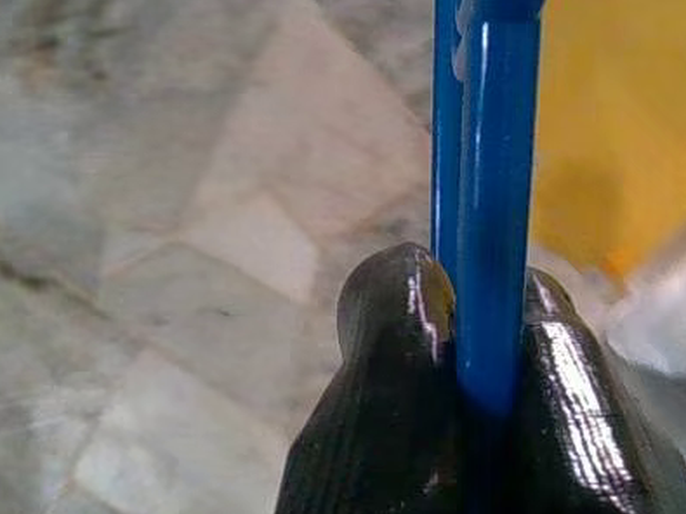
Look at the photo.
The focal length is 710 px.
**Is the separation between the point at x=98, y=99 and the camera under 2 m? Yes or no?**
Yes

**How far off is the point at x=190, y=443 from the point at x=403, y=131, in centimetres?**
Around 46.2 cm

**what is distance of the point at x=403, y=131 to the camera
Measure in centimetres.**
Around 91.7 cm

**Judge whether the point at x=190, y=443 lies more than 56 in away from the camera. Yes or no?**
No

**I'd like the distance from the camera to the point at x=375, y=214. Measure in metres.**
Around 0.871 m

